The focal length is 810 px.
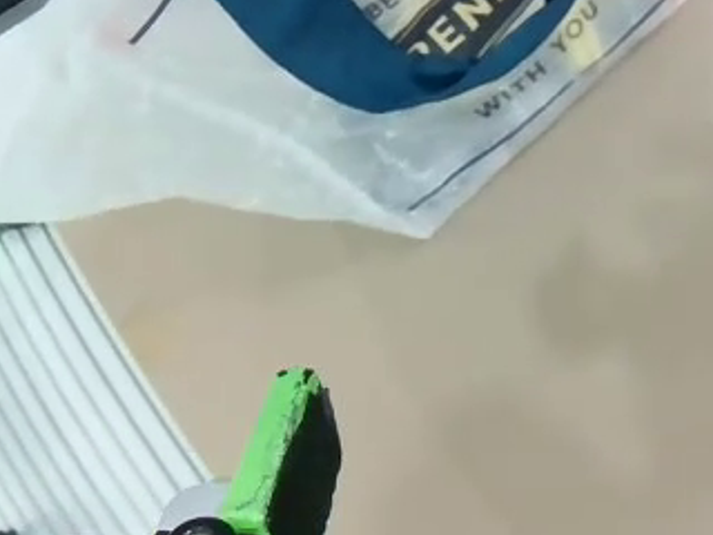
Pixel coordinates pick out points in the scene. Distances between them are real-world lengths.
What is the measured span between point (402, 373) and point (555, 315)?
0.097 meters

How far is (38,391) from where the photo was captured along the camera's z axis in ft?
2.465

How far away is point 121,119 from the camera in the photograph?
0.300 meters

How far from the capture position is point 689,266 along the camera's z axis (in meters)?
0.427

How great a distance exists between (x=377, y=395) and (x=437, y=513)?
80 mm

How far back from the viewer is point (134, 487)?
2.342ft

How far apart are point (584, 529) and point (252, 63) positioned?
1.054 feet

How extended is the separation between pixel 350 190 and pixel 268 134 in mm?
70

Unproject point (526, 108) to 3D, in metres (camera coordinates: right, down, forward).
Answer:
(0.091, -0.086, 0.423)

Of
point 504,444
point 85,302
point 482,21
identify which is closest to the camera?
point 482,21

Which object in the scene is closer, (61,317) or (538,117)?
(538,117)

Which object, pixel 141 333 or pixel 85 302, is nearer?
pixel 141 333

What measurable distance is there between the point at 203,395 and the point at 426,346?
153 mm

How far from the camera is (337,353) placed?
0.492m

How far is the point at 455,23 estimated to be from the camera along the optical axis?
323 mm

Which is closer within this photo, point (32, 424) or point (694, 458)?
point (694, 458)

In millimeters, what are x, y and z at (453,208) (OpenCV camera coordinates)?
(56, -34, 463)

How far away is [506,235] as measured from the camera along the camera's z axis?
461 millimetres

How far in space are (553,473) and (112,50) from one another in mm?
332

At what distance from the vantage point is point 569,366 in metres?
0.449

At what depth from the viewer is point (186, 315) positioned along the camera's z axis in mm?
525

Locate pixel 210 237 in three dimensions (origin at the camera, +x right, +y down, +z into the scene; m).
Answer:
(-0.095, -0.018, 0.519)

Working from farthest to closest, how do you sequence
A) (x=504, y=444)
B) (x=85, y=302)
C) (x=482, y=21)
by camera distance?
(x=85, y=302) > (x=504, y=444) > (x=482, y=21)
